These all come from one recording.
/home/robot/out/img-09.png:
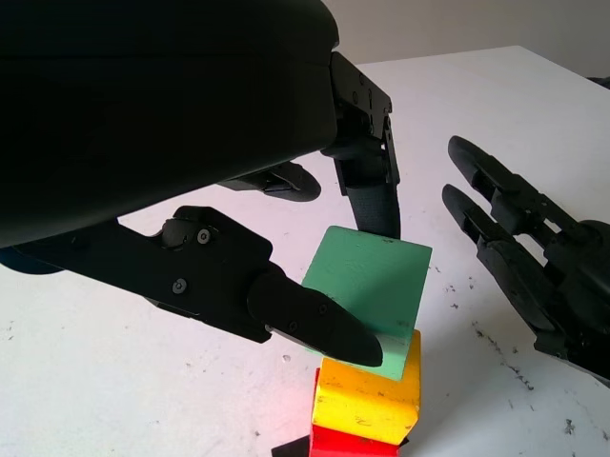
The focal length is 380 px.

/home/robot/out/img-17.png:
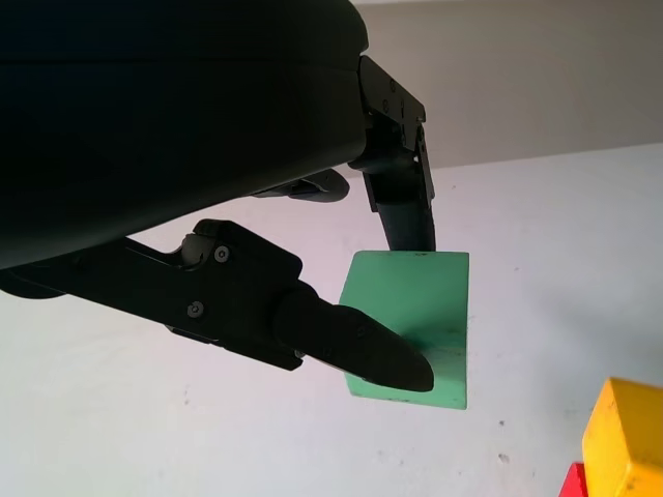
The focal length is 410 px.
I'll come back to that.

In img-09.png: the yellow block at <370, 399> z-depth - 17.7 centimeters
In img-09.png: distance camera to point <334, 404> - 18.3 centimeters
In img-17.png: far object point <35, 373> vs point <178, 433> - point <35, 373>
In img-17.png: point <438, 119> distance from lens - 56.9 centimeters
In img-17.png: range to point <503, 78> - 55.0 centimeters
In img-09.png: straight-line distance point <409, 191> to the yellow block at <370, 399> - 32.3 centimeters
